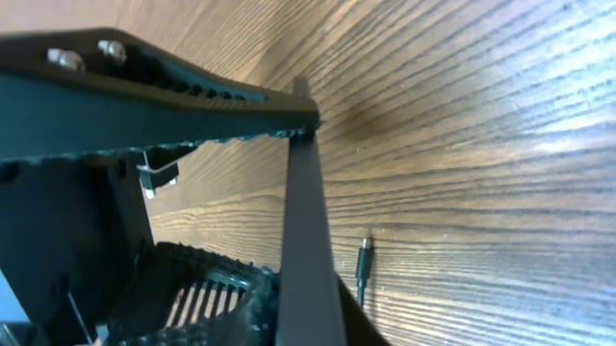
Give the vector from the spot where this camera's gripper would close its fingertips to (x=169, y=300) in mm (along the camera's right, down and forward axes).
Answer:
(-55, 18, 32)

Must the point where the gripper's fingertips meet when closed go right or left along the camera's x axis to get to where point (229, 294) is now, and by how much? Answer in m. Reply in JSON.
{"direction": "left", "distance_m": 0.033}

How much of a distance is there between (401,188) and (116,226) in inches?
6.05

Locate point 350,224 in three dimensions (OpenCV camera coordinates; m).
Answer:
(0.033, 0.039, 0.229)

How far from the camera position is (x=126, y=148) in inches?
2.77

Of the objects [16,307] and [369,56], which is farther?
[369,56]

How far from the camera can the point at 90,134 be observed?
6.6cm

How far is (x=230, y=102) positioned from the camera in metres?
0.08

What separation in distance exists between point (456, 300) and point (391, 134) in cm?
10.5

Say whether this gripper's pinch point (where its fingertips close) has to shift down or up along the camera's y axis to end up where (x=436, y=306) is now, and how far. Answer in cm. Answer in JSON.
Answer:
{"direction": "down", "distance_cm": 4.7}

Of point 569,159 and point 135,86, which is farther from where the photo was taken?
point 569,159

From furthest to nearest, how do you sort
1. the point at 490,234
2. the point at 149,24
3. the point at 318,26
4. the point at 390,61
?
the point at 149,24, the point at 318,26, the point at 390,61, the point at 490,234

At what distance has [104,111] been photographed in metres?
0.07

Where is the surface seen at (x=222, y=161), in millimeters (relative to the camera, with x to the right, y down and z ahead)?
(-93, -11, 352)

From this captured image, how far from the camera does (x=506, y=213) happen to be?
0.510 feet

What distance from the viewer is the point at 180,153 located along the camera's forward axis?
0.18m

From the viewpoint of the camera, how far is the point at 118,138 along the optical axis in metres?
0.07

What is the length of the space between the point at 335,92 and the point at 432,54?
2.84 inches

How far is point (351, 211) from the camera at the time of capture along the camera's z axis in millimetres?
227

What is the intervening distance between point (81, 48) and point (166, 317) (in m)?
0.10

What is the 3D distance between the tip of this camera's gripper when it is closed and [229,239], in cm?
28.5

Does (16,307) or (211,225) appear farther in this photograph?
(211,225)

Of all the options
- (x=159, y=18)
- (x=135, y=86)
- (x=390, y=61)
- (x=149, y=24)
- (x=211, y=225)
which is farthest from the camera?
(x=149, y=24)

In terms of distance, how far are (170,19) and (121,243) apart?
1.252 ft

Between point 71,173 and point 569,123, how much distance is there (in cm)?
19.2

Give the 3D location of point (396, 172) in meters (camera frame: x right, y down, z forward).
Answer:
(0.057, 0.001, 0.197)

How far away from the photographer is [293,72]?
0.831 feet
